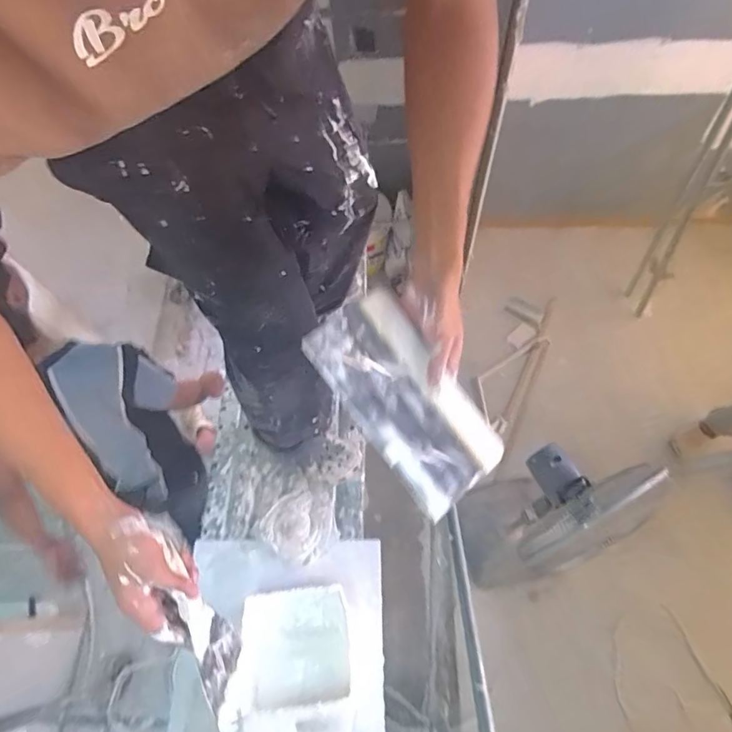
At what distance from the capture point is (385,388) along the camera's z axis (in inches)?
21.36

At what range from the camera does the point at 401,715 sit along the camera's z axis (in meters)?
1.570

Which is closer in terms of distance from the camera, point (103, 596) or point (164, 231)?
point (164, 231)

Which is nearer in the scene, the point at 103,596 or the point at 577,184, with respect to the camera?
the point at 103,596

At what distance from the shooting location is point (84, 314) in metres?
2.472

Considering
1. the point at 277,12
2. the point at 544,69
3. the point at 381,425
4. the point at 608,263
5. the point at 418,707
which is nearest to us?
the point at 277,12

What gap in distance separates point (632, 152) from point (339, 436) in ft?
5.767

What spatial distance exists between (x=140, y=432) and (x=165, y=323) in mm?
1369

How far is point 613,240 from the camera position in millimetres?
2246

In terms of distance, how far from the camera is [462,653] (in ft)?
5.647

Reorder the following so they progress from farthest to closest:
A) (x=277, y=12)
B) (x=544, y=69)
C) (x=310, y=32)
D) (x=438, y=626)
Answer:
(x=544, y=69), (x=438, y=626), (x=310, y=32), (x=277, y=12)

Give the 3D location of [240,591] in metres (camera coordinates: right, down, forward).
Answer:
(-0.272, 0.487, 1.031)

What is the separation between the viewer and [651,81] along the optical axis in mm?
1799

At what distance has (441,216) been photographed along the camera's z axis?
51.8 cm

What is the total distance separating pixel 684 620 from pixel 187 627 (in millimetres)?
1927

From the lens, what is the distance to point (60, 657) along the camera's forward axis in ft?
5.340

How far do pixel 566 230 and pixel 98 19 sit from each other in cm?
234.9

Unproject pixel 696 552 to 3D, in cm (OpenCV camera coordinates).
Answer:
(126.1, 71.2, 182.4)

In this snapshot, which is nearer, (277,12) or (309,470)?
(277,12)

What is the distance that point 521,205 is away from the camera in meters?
2.311

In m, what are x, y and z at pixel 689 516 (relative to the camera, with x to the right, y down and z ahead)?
(1.273, 0.593, 1.877)

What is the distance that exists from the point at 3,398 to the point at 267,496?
2.412 feet

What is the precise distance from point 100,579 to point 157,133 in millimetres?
1927
